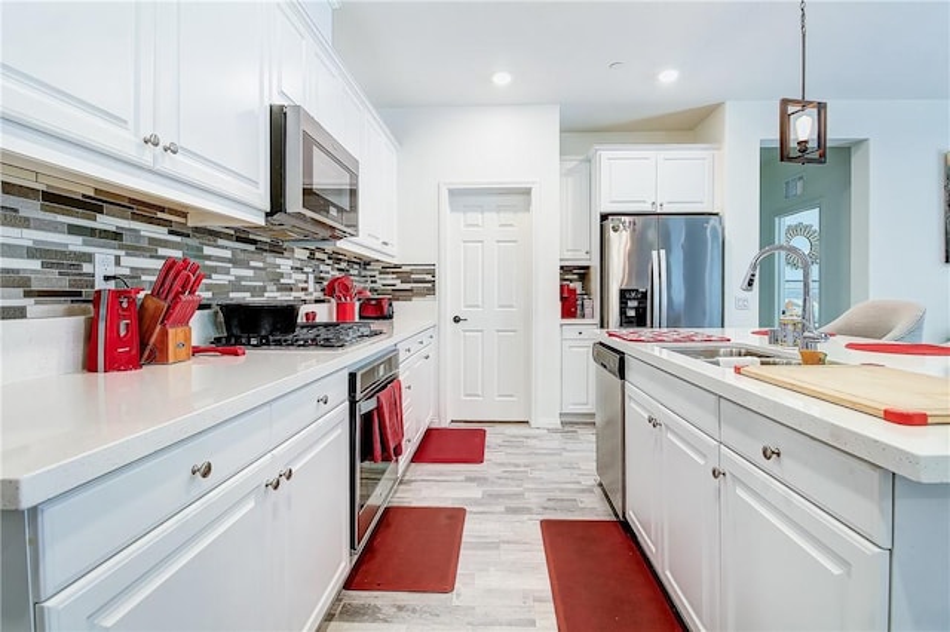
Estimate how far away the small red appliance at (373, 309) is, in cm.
373.2
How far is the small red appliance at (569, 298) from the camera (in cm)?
447.3
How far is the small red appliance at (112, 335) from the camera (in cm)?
130.0
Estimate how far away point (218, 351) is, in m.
1.61
